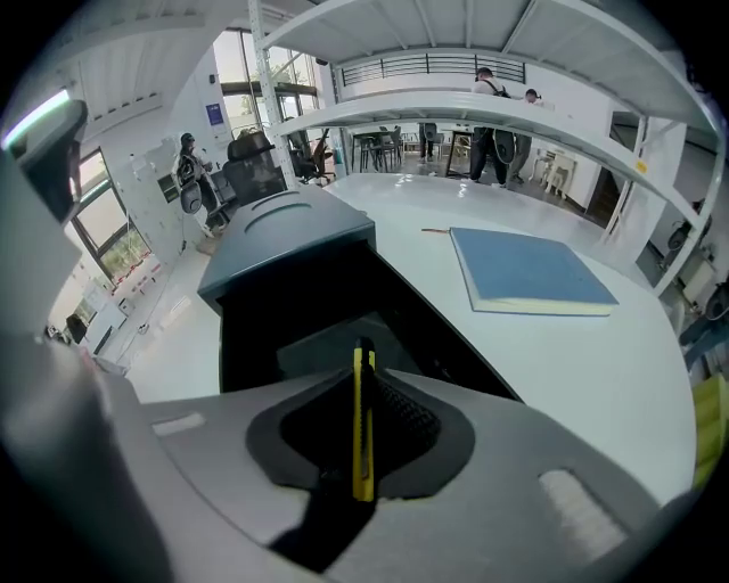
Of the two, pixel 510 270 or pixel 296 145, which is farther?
pixel 296 145

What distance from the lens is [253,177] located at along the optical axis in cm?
106.9

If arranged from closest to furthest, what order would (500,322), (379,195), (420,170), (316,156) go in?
(500,322) → (379,195) → (316,156) → (420,170)

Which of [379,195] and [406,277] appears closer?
[406,277]

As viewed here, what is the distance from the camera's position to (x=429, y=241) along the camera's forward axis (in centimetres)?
22.7

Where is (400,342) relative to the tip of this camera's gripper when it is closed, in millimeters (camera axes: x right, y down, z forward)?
(38, -3, 38)

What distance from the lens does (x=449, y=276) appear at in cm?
17.8

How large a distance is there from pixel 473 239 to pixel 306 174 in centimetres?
225.7

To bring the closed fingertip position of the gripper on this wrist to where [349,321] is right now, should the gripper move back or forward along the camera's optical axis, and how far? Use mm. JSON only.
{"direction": "forward", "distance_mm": 58}

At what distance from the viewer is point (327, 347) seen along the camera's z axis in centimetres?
14.9

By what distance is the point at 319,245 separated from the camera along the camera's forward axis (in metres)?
0.131

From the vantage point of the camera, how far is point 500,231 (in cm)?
21.9

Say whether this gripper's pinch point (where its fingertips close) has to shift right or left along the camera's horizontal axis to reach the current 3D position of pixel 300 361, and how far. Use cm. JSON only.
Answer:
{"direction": "left", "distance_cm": 5.1}

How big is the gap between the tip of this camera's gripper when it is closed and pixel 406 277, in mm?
113

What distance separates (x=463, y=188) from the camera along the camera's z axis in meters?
0.774

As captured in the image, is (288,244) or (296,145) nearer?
(288,244)

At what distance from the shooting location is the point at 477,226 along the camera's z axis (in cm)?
24.6

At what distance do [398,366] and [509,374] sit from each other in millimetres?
91

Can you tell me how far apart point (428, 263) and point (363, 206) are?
0.741 ft

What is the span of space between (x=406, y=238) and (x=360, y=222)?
0.116m

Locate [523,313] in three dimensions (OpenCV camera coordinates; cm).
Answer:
(15.3, 2.8, 12.9)

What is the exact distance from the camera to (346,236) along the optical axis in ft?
0.448

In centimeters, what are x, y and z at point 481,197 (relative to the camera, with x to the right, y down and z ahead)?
(56.3, -42.1, 68.2)

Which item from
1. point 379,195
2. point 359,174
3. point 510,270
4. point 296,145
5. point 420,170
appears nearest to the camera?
point 510,270

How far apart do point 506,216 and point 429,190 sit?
14.85 inches

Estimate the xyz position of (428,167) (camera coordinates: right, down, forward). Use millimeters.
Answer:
(1256, -2283, 2856)

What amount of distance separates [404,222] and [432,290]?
15.5cm
